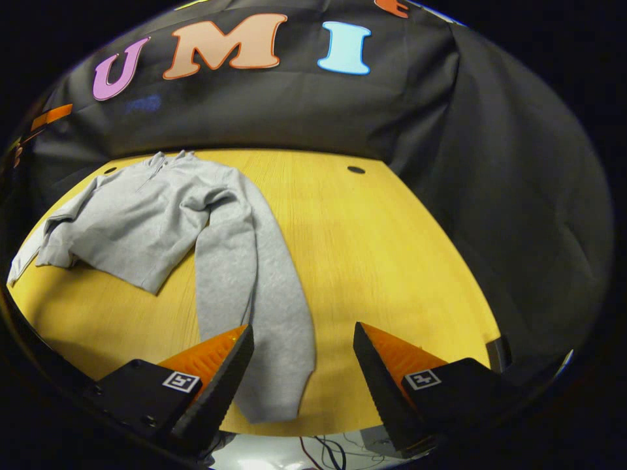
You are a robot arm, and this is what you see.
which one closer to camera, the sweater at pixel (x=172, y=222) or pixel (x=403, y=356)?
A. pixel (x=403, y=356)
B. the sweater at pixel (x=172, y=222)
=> A. pixel (x=403, y=356)
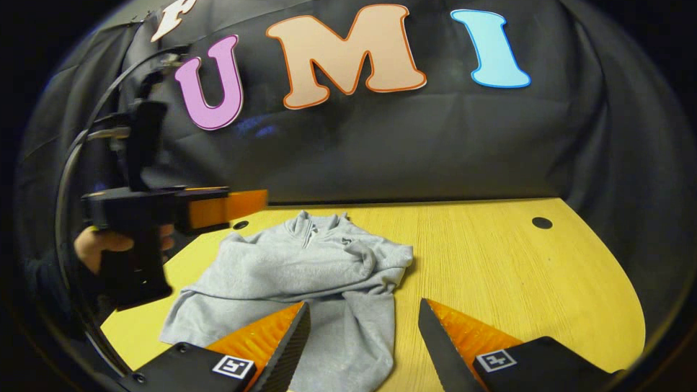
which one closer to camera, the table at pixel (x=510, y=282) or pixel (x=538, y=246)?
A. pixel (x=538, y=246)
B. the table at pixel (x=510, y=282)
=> B. the table at pixel (x=510, y=282)
